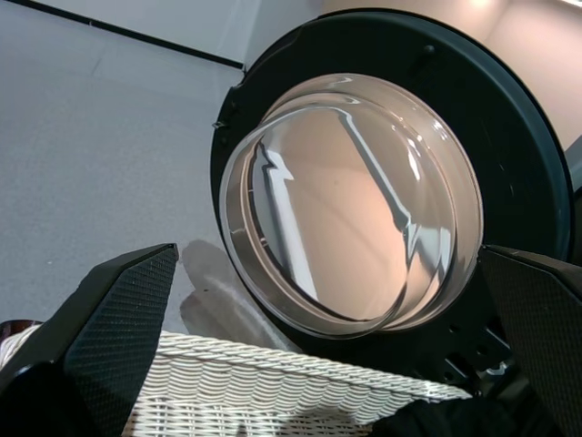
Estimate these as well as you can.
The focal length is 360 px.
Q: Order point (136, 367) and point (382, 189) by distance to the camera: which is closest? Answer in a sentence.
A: Point (136, 367) is the nearer one.
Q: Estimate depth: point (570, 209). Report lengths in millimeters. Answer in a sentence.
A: It's about 264 mm away.
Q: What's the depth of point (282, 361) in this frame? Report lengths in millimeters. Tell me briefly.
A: 289 mm from the camera.
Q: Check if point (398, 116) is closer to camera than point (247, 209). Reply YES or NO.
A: YES
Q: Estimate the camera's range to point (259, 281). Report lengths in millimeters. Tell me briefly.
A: Depth: 431 mm.
